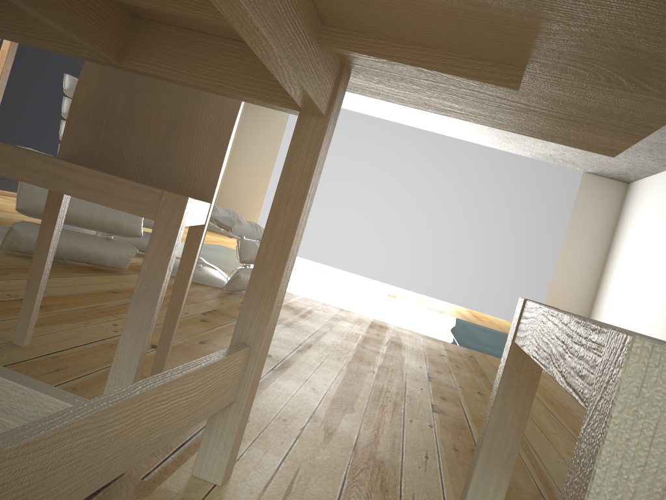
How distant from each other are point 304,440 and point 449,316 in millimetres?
5038

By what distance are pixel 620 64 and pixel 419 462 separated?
3.30ft

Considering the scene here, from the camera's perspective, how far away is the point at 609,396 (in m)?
0.30

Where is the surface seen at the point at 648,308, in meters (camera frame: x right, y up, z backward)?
(3.61, -0.86, -6.59)

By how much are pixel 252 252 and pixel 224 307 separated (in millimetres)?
522

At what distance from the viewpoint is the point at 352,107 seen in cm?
889

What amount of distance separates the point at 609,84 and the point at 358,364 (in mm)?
1689

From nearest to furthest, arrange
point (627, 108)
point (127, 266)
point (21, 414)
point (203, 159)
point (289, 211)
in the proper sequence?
point (21, 414), point (627, 108), point (289, 211), point (203, 159), point (127, 266)

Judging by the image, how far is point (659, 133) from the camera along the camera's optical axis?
19.6 feet

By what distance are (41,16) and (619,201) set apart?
8.96m

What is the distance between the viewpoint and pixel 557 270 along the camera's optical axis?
28.1ft

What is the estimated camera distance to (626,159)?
287 inches

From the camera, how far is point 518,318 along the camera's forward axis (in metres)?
0.65

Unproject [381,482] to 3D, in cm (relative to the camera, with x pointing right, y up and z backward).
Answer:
(10, -50, -116)

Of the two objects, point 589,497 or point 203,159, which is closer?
point 589,497

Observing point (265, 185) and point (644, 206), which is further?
point (265, 185)

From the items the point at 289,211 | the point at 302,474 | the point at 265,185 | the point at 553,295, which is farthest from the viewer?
the point at 265,185

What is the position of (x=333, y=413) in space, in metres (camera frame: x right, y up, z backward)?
(0.00, -0.48, -1.51)

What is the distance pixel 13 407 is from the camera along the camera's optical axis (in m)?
0.52

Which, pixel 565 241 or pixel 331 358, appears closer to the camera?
pixel 331 358

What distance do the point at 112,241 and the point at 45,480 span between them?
2.31m

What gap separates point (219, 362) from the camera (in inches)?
31.8

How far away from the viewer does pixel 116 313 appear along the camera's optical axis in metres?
1.90
